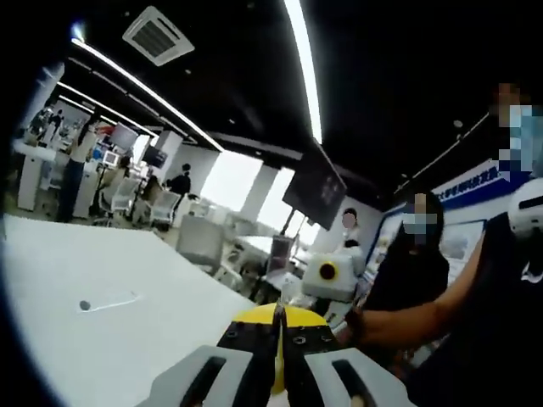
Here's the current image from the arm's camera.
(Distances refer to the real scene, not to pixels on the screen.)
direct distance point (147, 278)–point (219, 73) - 2.999 metres.
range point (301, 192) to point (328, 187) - 0.265 metres.
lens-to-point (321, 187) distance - 0.994 metres.
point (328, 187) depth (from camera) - 1.051 metres.
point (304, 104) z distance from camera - 2.403 metres.
